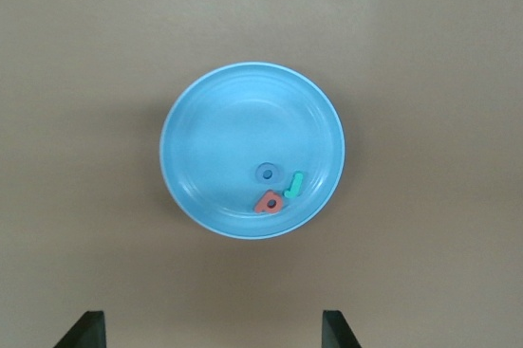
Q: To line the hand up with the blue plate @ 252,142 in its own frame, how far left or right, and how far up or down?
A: Right: 2.6 cm; up: 8.1 cm
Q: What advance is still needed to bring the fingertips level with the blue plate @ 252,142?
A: ~25.4 cm
